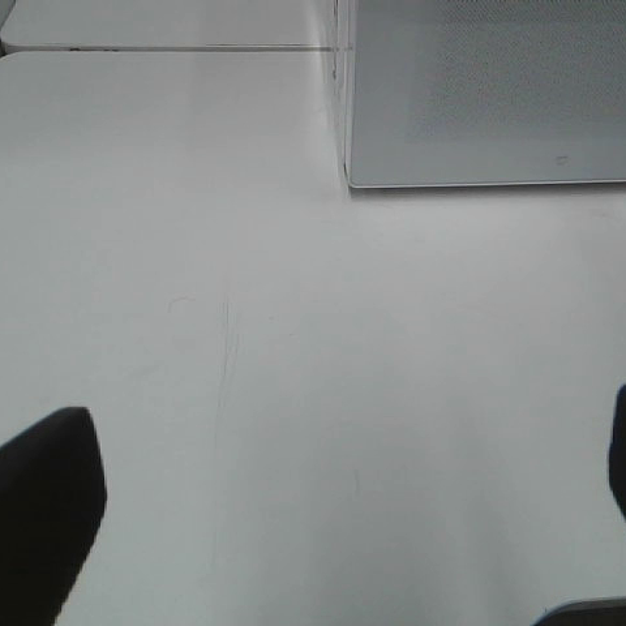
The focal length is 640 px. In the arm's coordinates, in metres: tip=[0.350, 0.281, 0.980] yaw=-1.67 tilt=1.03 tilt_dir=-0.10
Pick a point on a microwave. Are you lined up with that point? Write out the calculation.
Microwave: at (459, 91)
Going straight down, the gripper lands: below the picture
Error right in the picture ≈ 0.075 m
Error up in the picture ≈ 0.344 m
Picture right, in the arm's axes = (cos(yaw), sin(yaw)) = (cos(-1.67), sin(-1.67)) = (-0.099, -0.995)
Picture up, in the arm's axes = (-sin(yaw), cos(yaw)) = (0.995, -0.099)
Move = error right × picture right + error up × picture up = 0.075 × (-0.099, -0.995) + 0.344 × (0.995, -0.099) = (0.335, -0.109) m
Target = tip + move = (0.350, 0.281) + (0.335, -0.109) = (0.685, 0.172) m
Length of the move = √(0.335² + (-0.109)²) = 0.352 m
Lined up (within 0.02 m)? 0.352 ≥ 0.02, so no
